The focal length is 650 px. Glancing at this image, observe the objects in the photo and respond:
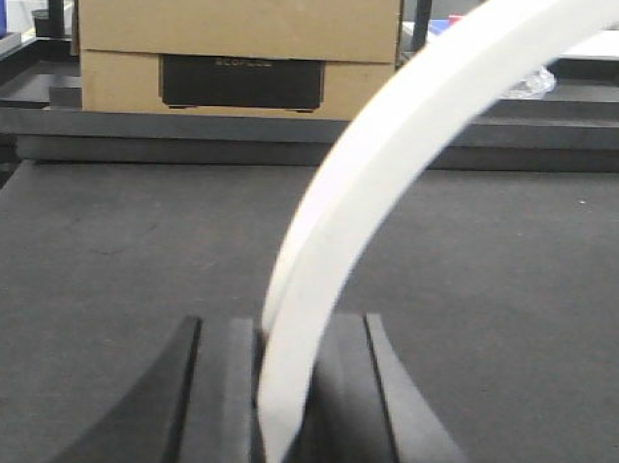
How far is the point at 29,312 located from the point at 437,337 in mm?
385

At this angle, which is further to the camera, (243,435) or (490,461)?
(490,461)

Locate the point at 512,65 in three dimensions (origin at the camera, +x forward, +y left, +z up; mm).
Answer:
(81, -25, 21)

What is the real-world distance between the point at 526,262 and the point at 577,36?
72.8cm

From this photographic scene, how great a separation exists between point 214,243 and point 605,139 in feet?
2.093

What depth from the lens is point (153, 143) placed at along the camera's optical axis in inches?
37.64

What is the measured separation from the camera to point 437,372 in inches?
23.18

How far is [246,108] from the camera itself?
0.985m

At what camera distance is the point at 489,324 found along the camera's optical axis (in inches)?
25.86

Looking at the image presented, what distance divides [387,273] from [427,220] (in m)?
0.158

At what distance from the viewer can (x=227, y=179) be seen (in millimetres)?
937

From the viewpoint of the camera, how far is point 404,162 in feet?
0.272

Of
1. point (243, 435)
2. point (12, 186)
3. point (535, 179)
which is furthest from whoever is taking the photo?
point (535, 179)

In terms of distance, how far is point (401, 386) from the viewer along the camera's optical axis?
0.298 feet

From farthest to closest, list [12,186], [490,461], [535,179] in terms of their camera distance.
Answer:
[535,179] → [12,186] → [490,461]

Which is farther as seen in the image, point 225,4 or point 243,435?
point 225,4

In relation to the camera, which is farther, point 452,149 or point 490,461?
point 452,149

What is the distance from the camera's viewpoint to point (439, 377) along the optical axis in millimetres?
583

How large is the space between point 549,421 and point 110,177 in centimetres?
65.7

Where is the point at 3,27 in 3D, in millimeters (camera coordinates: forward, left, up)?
(1561, 761, 508)

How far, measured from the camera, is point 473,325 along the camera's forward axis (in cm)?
65.6

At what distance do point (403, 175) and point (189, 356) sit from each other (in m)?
0.040

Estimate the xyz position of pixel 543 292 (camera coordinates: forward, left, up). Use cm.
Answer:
(71.7, -24.5, -6.3)
